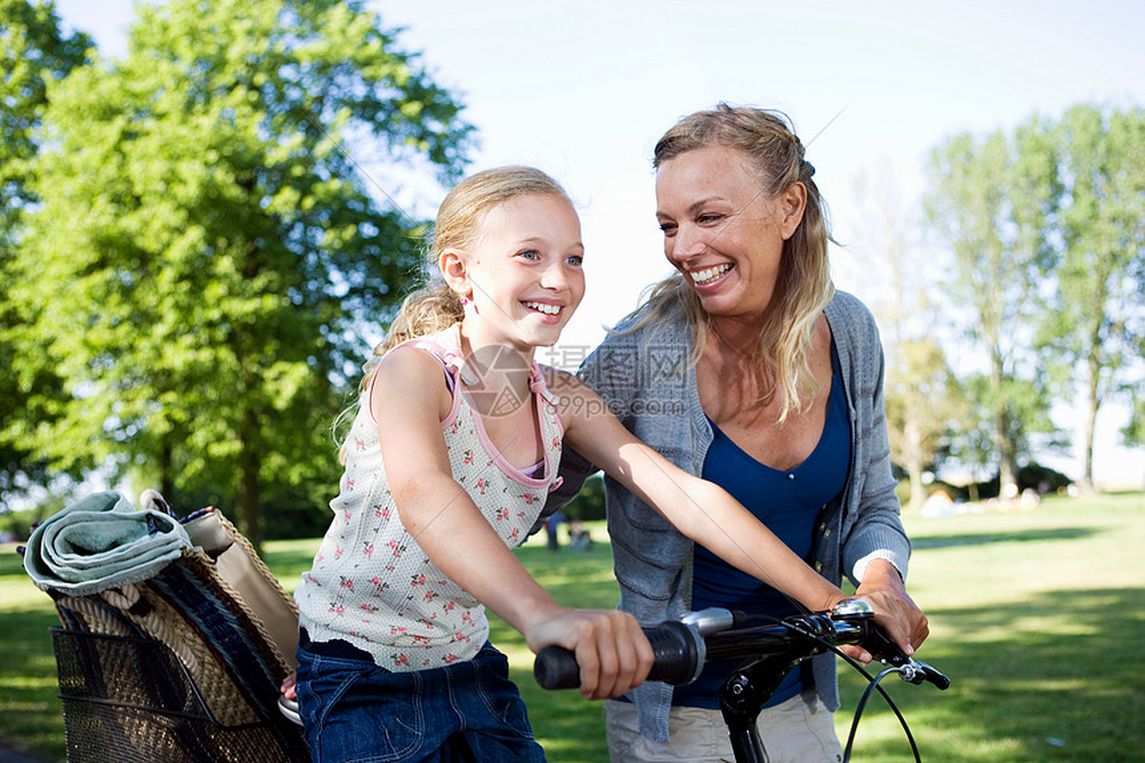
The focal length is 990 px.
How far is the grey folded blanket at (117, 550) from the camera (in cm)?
205.3
